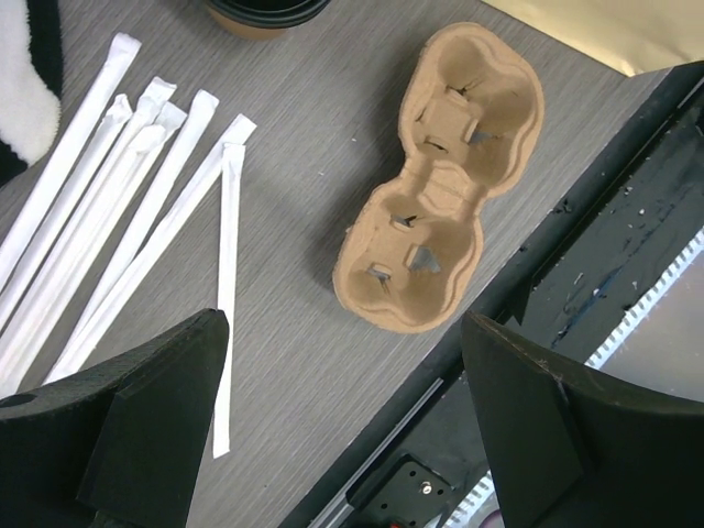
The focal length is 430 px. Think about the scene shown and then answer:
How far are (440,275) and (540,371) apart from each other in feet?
0.788

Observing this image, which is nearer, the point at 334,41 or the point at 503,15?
the point at 334,41

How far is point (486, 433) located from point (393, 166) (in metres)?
0.244

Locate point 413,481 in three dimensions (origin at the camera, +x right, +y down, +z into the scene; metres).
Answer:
(0.057, 0.202, 0.405)

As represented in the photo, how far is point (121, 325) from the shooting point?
1.002 feet

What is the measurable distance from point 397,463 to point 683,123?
1.353ft

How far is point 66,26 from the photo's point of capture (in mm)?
257

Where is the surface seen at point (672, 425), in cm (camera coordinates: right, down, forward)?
(4.0, 2.0, 5.3)

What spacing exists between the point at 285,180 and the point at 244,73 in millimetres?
76

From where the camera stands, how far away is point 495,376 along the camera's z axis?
0.377ft

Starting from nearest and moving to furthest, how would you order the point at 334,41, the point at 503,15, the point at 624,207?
the point at 334,41, the point at 503,15, the point at 624,207

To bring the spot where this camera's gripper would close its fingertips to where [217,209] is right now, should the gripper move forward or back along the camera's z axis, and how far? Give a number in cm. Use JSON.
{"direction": "forward", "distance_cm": 15.6}

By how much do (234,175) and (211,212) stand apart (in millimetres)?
31

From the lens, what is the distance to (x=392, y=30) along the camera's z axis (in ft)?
1.011

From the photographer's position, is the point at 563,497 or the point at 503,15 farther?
the point at 503,15

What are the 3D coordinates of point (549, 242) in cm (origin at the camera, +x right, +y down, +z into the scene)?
(18.6, -2.3, 40.7)

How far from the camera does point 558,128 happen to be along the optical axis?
0.363m

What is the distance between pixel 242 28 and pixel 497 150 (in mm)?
192

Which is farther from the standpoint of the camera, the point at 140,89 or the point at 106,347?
the point at 106,347

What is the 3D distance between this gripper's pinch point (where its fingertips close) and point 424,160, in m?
0.183

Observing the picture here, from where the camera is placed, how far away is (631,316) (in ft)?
1.415

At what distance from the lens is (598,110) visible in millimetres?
370

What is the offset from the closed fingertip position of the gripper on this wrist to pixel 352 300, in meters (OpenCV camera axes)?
(0.003, 0.005, 0.148)

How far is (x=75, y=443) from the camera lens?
0.067 metres

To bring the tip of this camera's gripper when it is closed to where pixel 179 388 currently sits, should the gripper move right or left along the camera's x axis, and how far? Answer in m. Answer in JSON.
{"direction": "left", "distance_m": 0.040}

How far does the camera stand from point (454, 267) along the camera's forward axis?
322mm

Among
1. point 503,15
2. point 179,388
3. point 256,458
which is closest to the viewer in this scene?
point 179,388
